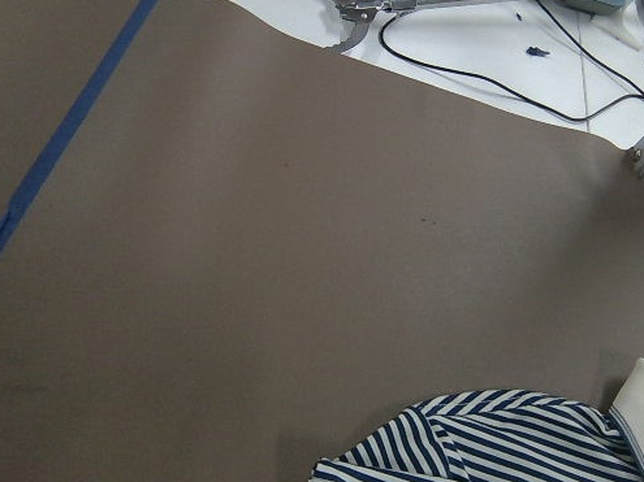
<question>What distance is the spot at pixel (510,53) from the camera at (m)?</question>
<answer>0.671 m</answer>
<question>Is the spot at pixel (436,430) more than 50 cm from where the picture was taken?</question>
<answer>No</answer>
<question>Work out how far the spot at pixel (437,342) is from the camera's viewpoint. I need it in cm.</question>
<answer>32.7 cm</answer>
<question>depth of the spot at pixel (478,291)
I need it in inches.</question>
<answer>13.8 in</answer>
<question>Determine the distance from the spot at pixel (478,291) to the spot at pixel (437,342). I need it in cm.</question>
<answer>4.6 cm</answer>
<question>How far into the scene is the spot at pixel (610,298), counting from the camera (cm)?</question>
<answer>37.3 cm</answer>
